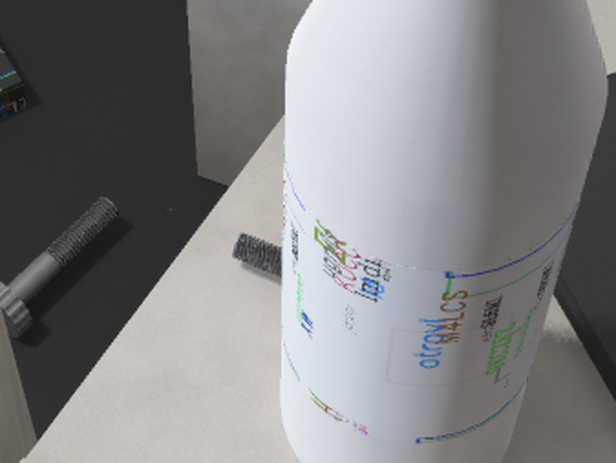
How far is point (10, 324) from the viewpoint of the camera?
2.973ft

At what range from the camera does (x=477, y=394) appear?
0.35m

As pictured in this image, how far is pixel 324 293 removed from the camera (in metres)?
0.33

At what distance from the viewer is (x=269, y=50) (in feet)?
2.81

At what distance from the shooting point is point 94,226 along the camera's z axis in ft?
3.09

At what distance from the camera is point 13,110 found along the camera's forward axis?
1.01 metres

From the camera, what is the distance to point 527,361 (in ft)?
1.17

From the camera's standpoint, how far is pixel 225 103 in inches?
35.94

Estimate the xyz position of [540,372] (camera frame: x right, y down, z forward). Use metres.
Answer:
(0.060, 0.037, 0.420)

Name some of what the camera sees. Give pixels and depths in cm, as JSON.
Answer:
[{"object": "bolt", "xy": [50, 266], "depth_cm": 92.3}]
